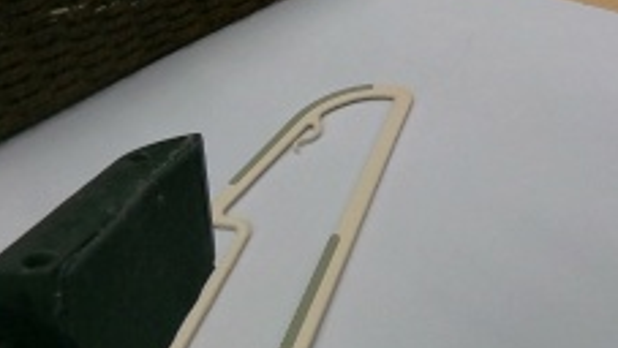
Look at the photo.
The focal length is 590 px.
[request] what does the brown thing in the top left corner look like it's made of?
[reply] Woven wicker or rattan
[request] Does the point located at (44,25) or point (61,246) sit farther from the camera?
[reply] the point located at (44,25)
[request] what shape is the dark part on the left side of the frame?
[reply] Blocky, with a sloped top edge
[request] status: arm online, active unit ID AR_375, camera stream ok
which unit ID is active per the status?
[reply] AR_375
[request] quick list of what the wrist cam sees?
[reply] A cream hanger with grey-green strips, a dark blocky part at the left, a white surface and something brown and woven in the corner.
